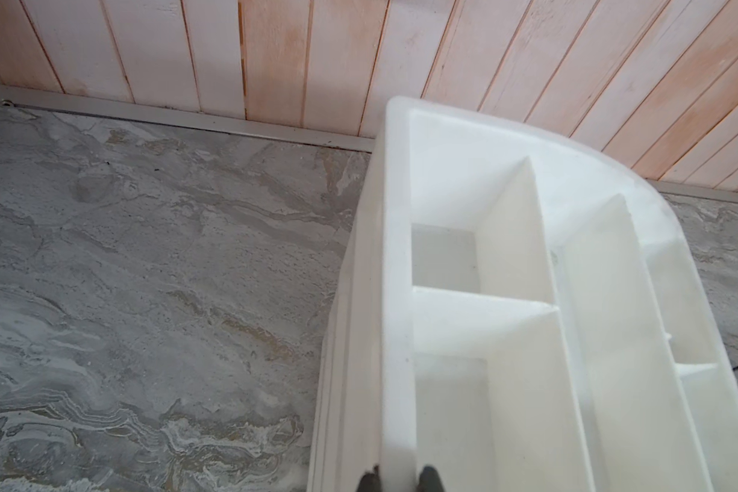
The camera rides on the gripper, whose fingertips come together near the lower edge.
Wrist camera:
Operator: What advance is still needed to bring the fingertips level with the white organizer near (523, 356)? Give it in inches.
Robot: approximately 2.8 inches
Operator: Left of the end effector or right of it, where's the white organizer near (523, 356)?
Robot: right
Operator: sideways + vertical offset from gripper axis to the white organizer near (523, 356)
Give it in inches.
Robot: right: 2.0 inches, down: 0.9 inches
